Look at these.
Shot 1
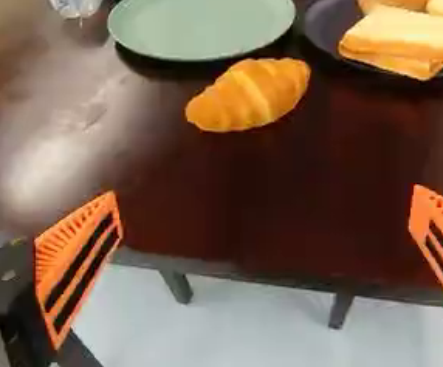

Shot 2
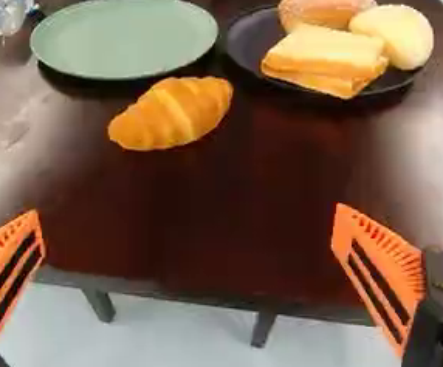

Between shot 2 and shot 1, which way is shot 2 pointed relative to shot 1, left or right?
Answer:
right
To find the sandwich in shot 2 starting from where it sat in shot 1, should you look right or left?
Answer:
left
